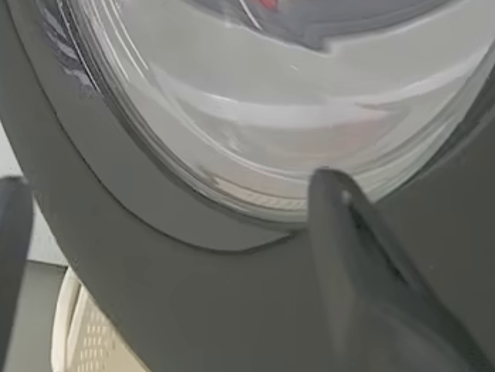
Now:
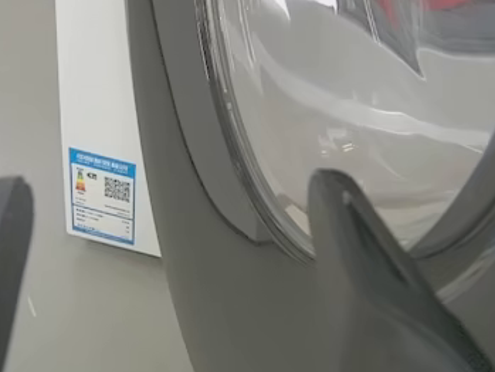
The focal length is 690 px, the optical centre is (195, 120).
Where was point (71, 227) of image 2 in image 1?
out of view
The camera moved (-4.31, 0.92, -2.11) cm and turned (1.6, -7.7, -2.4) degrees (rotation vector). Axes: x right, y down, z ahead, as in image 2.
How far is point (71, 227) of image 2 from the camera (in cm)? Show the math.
In image 1: out of view, so can't triangulate
Depth by eye ≈ 67.4 cm
